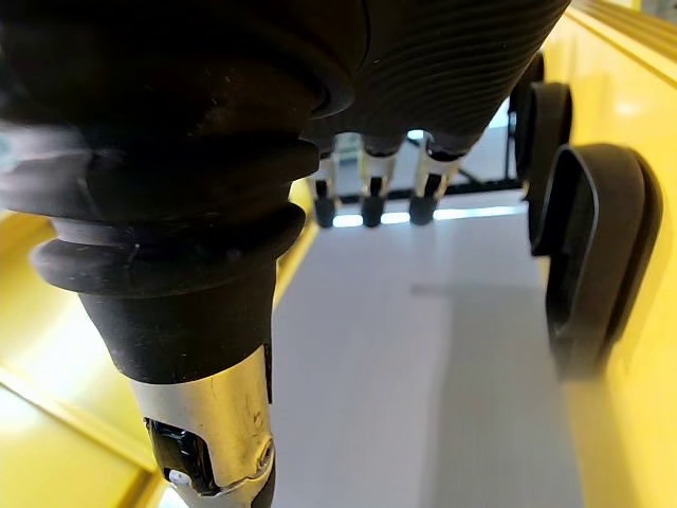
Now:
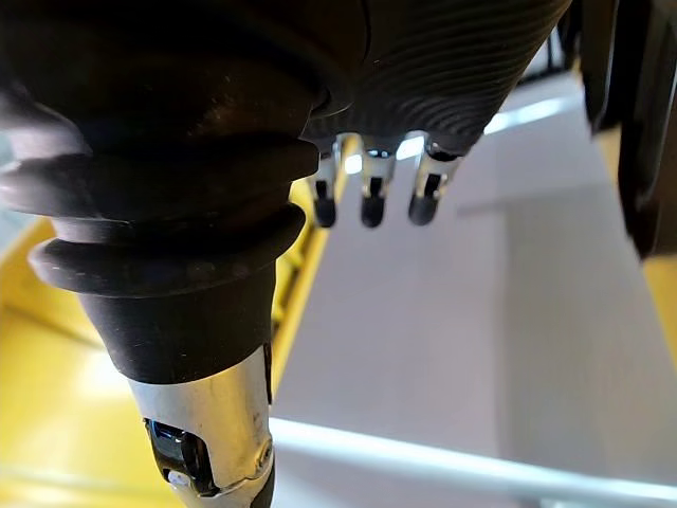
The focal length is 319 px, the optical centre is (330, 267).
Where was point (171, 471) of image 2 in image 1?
on the gripper
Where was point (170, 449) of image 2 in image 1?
on the gripper
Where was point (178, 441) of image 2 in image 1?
on the gripper
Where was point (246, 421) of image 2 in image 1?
on the gripper
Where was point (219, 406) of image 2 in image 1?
on the gripper
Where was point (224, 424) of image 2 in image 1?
on the gripper
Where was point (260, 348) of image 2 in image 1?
on the gripper
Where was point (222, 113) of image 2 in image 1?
on the gripper
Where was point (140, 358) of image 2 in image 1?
on the gripper
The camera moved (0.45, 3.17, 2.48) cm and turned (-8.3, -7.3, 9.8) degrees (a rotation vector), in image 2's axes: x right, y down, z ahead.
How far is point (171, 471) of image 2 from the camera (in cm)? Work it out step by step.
Match in image 1: it moves with the camera, so can't triangulate
Estimated depth: about 8.9 cm
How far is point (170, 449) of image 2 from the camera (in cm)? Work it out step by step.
Match in image 1: it moves with the camera, so can't triangulate
Estimated depth: about 8.1 cm
